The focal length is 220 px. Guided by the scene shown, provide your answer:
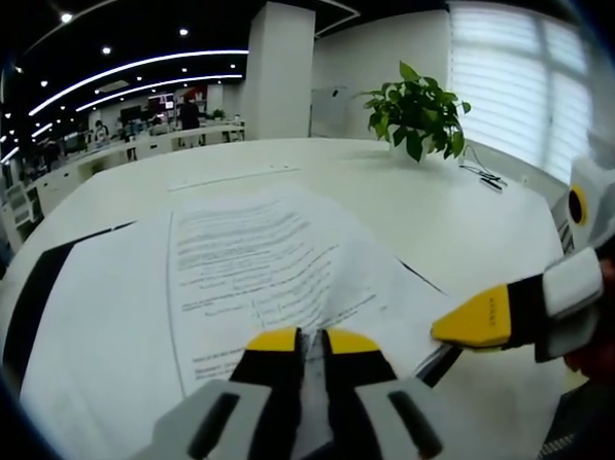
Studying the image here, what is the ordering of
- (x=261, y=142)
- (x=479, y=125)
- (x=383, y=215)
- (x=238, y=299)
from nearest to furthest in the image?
(x=238, y=299)
(x=383, y=215)
(x=261, y=142)
(x=479, y=125)

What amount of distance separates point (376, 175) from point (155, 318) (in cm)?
49.0

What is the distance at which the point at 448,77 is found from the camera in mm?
1507

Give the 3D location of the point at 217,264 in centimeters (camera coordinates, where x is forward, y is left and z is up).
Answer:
(16.7, 7.4, -2.9)

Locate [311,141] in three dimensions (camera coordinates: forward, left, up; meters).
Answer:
(0.954, -0.018, 0.414)

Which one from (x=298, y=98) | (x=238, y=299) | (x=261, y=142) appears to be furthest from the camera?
(x=298, y=98)

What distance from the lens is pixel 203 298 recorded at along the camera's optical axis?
0.134 m

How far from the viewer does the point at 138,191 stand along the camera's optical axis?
34.8 centimetres

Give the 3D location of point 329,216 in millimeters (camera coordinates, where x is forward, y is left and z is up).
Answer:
(250, -25, 16)

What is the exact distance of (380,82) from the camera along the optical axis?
2.262 meters

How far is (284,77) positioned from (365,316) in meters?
2.916

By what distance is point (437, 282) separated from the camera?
17.0 cm

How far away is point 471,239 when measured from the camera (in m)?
0.242

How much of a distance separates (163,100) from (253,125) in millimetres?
2951

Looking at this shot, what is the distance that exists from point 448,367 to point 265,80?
2.860 m

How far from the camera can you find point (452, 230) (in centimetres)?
26.2

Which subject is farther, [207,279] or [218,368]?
[207,279]

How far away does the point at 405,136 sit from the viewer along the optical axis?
23.02 inches

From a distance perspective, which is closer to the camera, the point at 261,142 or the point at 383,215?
the point at 383,215

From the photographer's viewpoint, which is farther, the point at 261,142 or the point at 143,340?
the point at 261,142

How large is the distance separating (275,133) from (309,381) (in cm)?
284.6

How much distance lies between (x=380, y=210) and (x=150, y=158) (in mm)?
879

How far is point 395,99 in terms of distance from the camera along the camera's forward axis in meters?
0.607
